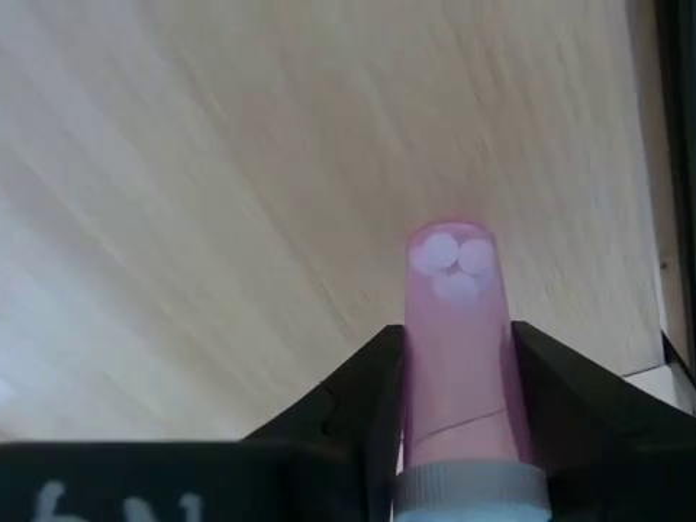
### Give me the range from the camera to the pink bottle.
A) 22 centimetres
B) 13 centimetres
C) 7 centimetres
C

